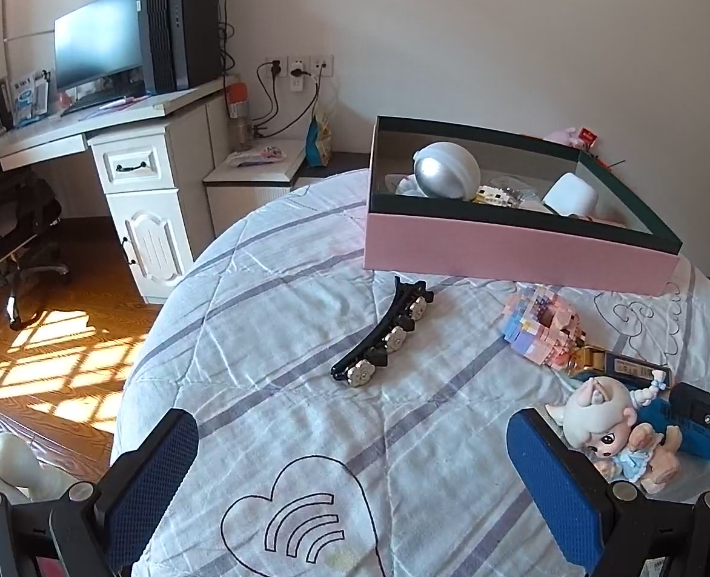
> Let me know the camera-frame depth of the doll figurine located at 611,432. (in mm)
136 mm
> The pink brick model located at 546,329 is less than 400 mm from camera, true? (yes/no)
yes
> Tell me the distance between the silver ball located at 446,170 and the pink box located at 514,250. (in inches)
3.1 in
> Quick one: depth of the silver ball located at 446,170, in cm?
22.9 cm
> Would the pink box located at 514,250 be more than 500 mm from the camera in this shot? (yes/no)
no
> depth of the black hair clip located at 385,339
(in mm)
203 mm
